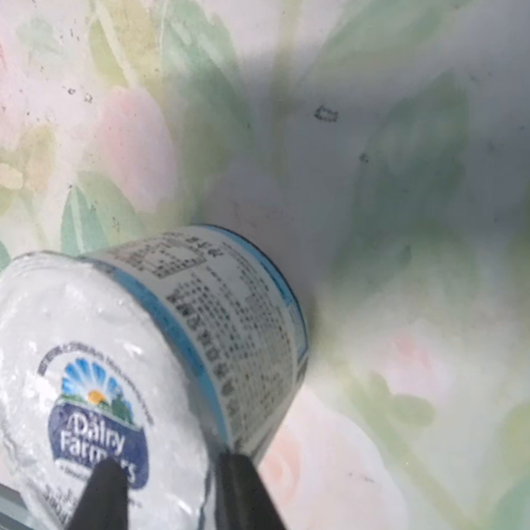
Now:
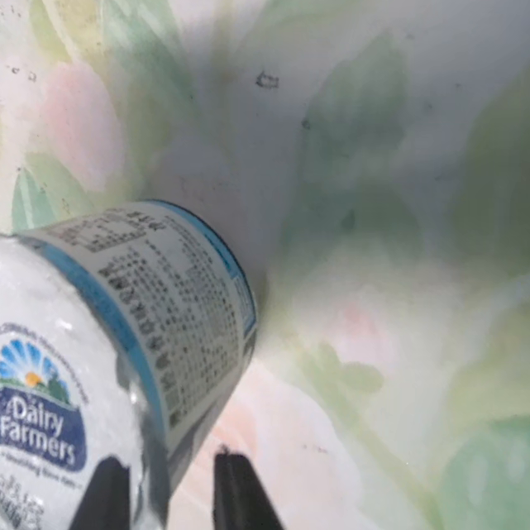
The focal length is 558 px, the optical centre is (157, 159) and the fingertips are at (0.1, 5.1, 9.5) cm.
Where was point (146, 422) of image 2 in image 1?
[213, 447]
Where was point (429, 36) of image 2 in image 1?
[494, 79]
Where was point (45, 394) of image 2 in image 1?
[107, 413]
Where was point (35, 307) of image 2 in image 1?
[105, 330]
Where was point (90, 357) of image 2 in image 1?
[159, 381]
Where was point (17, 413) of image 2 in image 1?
[78, 429]
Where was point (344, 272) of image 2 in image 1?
[398, 305]
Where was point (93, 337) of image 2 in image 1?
[164, 362]
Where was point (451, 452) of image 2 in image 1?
[503, 490]
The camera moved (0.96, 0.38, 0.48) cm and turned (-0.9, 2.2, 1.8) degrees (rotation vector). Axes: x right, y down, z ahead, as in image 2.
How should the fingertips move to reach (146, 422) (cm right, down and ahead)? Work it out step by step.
Same point in image 1: (213, 447)
Lens distortion: small
Without the rotation = (213, 447) rotated by (0.9, -2.2, -1.8) degrees = (200, 433)
Disparity in x = 200 - 146 = 54 px
Pixels from centre = 200 - 157 = 43 px
Depth = (focal length * move right - pixels from centre * move ahead) / disparity = (558 * 0.96 - 43 * 0.48) / 54 = (535.68 - 20.64) / 54 = 515.04 / 54 = 9.5 cm
Right of the camera: about -0.2 cm
Down from the camera: about 4.2 cm
Offset = (right, down, depth) - fingertips = (-0.2, 4.2, 9.5) - (0.1, 5.1, 9.5) = (-0.3, -0.9, 0.0) cm
Between the fingers? yes
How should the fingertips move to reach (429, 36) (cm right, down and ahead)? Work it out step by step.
Same point in image 1: (494, 79)
Lens distortion: small
Without the rotation = (494, 79) rotated by (0.9, -2.2, -1.8) degrees = (463, 62)
Disparity in x = 463 - 429 = 34 px
Pixels from centre = 463 - 157 = 306 px
Depth = (focal length * move right - pixels from centre * move ahead) / disparity = (558 * 0.96 - 306 * 0.48) / 34 = (535.68 - 146.88) / 34 = 388.8 / 34 = 11.4 cm
Right of the camera: about 5.5 cm
Down from the camera: about -2.3 cm
Offset = (right, down, depth) - fingertips = (5.5, -2.3, 11.4) - (0.1, 5.1, 9.5) = (5.4, -7.4, 1.9) cm
Between the fingers? no
